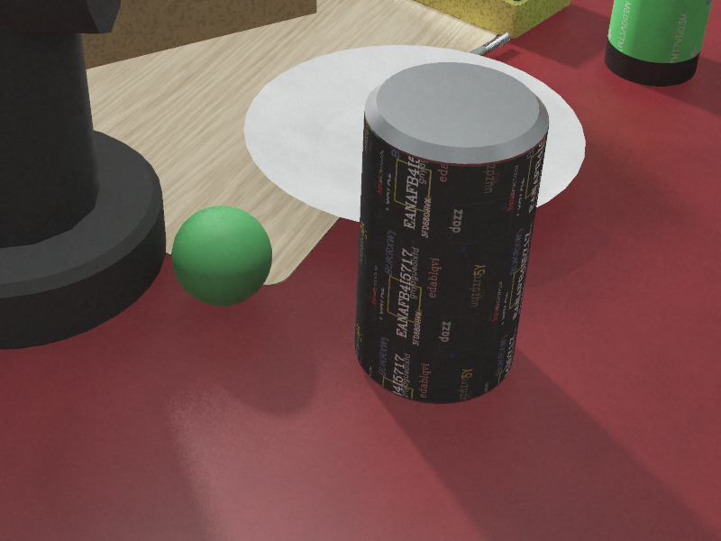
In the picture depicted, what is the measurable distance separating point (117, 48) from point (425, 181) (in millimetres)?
324

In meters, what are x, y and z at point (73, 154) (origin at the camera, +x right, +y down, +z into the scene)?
(-0.116, -0.047, 0.493)

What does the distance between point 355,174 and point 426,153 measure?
0.19m

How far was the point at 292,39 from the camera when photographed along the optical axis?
71.5 cm

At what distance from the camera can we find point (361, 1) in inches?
29.77

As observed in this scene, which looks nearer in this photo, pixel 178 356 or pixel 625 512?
pixel 625 512

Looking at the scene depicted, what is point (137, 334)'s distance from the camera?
1.683ft

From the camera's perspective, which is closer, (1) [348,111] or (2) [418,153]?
(2) [418,153]

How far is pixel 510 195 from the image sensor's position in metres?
0.42

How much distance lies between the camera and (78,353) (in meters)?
0.50

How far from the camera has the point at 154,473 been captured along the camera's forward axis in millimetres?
453

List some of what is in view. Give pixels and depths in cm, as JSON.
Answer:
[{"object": "ball", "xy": [222, 255], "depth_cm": 49.8}]

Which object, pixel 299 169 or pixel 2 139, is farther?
pixel 299 169

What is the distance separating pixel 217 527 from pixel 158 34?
1.141ft

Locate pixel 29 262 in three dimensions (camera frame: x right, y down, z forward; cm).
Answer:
(-13.3, -0.3, 49.0)

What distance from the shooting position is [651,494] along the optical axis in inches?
17.85

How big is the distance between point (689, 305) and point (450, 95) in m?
0.17

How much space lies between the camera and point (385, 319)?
465 mm
